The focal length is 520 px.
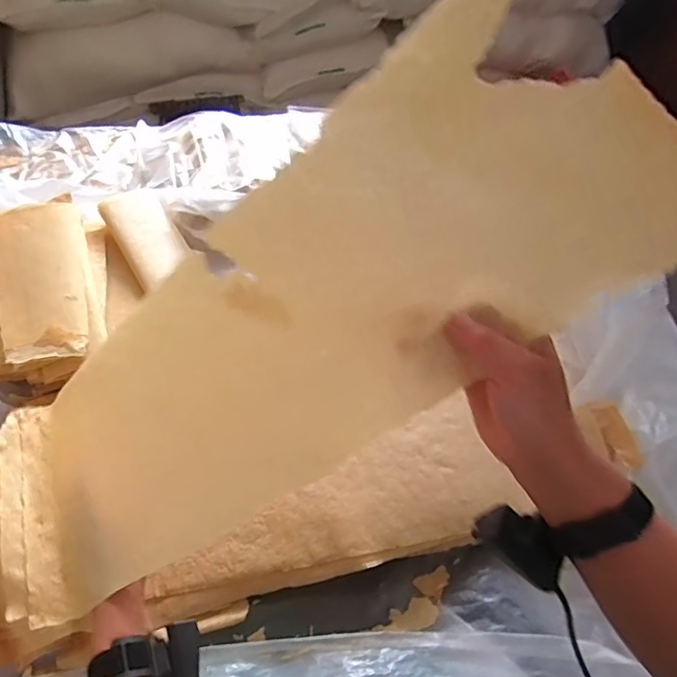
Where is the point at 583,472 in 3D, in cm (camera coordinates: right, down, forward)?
(15.8, 9.1, 36.1)

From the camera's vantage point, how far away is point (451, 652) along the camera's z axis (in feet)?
1.68

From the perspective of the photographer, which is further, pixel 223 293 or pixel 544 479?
pixel 223 293

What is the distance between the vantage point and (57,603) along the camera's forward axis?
45.0 centimetres

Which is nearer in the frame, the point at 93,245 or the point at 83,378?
the point at 83,378

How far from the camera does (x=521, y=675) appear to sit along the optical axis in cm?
52.0

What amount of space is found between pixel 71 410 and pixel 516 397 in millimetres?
456

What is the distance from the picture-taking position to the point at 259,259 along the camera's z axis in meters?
0.47

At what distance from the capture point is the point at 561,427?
0.36 m

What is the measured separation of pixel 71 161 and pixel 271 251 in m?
0.84

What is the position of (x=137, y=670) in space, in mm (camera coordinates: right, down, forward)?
(-166, 275, 386)

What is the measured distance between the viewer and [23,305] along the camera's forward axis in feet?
2.13

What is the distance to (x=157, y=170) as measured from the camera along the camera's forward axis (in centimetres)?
96.2

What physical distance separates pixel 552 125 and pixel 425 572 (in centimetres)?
47.3

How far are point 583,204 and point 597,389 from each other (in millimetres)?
325

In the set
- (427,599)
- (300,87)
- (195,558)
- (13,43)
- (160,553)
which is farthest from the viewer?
(300,87)

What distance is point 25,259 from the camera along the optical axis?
2.257 ft

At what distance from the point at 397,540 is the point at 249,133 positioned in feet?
2.59

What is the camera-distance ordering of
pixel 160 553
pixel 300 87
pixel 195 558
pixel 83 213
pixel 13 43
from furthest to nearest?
1. pixel 300 87
2. pixel 13 43
3. pixel 83 213
4. pixel 195 558
5. pixel 160 553

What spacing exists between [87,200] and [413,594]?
839 millimetres

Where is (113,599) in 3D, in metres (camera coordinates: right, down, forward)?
(-0.201, 0.234, 0.422)

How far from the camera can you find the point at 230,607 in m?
0.53
